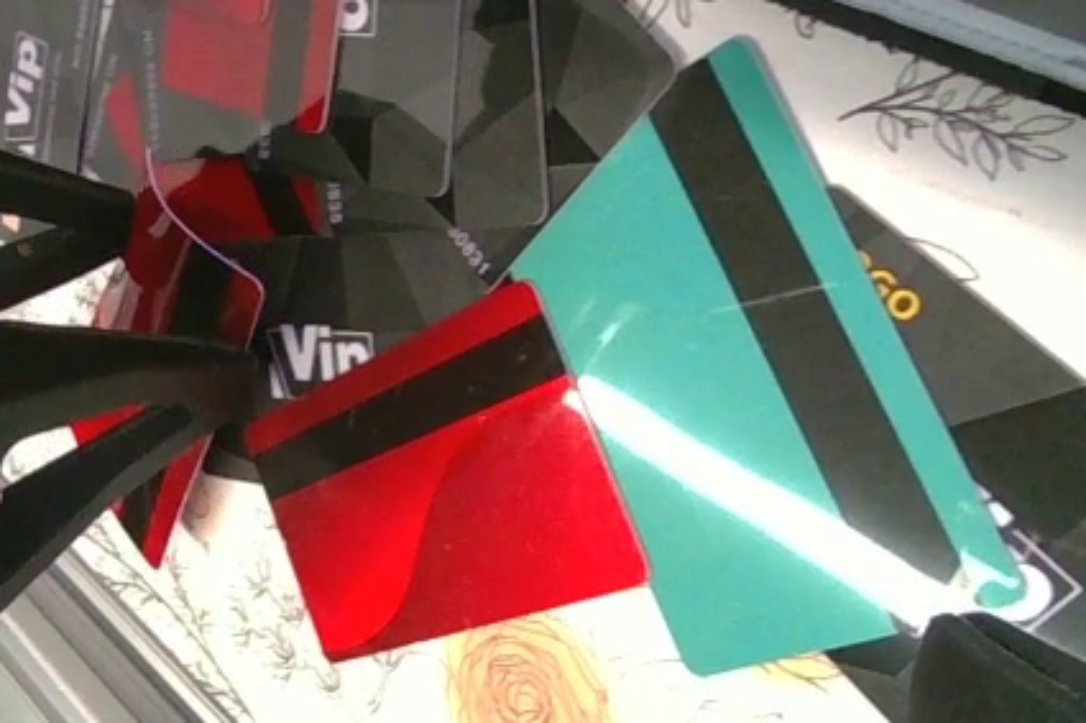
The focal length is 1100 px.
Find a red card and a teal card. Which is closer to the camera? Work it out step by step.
Red card: at (453, 525), depth: about 20.4 cm
Teal card: at (801, 491), depth: about 15.9 cm
Comparison: 15.9 < 20.4
Closer: teal card
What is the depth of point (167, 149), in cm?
24.9
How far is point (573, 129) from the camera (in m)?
0.177
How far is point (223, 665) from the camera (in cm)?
26.0
